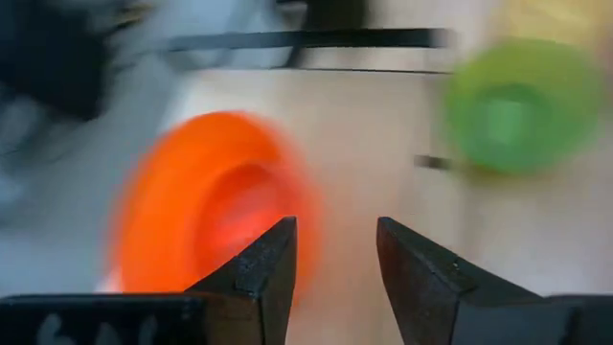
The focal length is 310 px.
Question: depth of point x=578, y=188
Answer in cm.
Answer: I'd say 25.2 cm.

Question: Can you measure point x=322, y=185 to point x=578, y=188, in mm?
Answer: Estimated: 227 mm.

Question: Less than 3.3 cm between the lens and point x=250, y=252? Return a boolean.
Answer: False

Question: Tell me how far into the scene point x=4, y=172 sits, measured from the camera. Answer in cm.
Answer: Its depth is about 210.0 cm.

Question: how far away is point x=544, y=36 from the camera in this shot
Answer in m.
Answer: The depth is 0.297 m.

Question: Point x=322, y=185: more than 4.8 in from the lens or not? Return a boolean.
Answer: True

